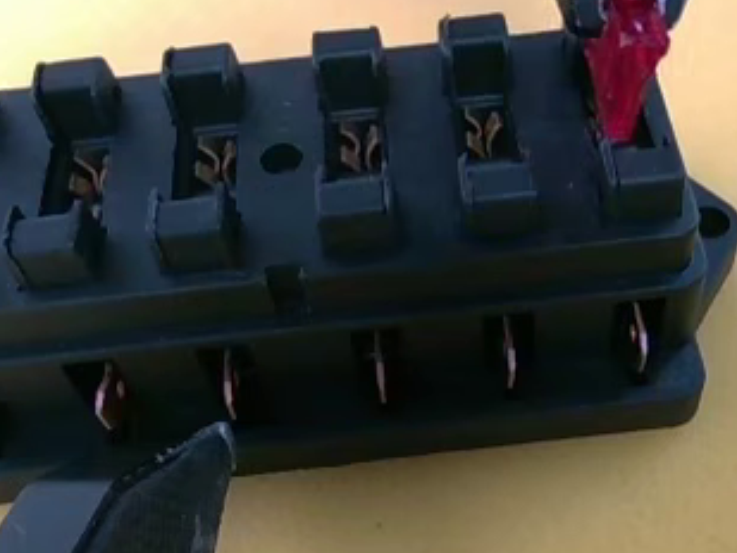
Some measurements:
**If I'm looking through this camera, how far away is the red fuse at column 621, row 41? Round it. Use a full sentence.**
The distance from the camera to the red fuse at column 621, row 41 comes out to 9 centimetres.

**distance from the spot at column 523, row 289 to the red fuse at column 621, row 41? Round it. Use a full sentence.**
From the spot at column 523, row 289 to the red fuse at column 621, row 41 it is 3 centimetres.

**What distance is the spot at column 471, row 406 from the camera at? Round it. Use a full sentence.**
The range from the camera to the spot at column 471, row 406 is 11 centimetres.

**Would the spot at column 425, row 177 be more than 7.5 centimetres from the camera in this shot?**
Yes

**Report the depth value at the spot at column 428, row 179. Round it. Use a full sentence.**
Along the camera's viewing axis, the spot at column 428, row 179 is 10 centimetres out.

